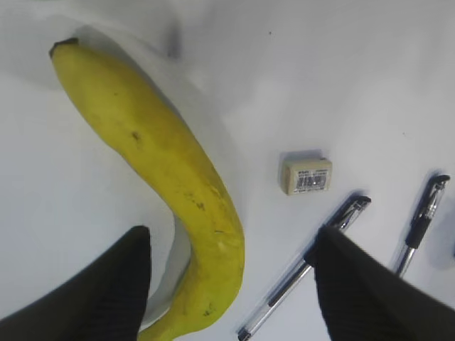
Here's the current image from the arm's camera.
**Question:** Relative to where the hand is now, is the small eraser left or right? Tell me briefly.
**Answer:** Hmm, right.

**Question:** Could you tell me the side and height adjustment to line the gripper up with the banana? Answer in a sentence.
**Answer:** Go 4.7 cm to the left and 3.7 cm up.

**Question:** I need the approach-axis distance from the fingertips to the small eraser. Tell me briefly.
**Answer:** 10.6 cm forward.

